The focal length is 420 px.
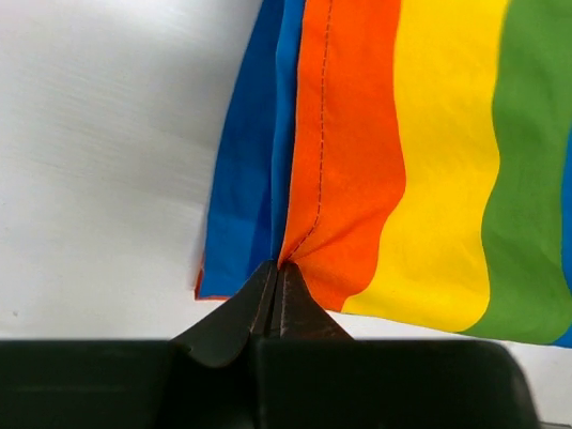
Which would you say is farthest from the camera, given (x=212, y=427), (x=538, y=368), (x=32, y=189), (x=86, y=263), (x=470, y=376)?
(x=538, y=368)

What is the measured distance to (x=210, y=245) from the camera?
0.995 ft

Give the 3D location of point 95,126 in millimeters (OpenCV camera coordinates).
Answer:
(-114, -53, 255)

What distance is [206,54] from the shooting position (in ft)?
0.798

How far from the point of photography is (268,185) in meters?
0.291

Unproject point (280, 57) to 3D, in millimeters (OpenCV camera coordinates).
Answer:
(-3, -87, 234)

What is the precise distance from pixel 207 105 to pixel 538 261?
0.866 feet

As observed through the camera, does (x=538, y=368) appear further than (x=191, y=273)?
Yes

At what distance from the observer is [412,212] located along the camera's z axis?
0.279 meters

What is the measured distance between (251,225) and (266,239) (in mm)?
15

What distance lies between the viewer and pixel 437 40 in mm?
253

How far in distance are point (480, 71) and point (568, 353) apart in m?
0.394

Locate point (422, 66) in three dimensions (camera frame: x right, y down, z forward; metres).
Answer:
(0.084, -0.091, 0.257)

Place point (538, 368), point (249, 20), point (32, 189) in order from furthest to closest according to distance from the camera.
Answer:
point (538, 368) → point (32, 189) → point (249, 20)

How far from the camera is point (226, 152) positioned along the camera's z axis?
27.4cm

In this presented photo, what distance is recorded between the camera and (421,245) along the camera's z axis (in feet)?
0.923

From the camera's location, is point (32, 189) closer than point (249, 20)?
No

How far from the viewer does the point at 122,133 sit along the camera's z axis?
25.9 cm

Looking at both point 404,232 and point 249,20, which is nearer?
point 249,20

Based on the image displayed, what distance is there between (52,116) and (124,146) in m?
0.042

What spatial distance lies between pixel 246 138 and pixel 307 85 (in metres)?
0.055

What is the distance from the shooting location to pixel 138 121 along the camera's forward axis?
258 mm

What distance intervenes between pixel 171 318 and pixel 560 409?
1.775 feet
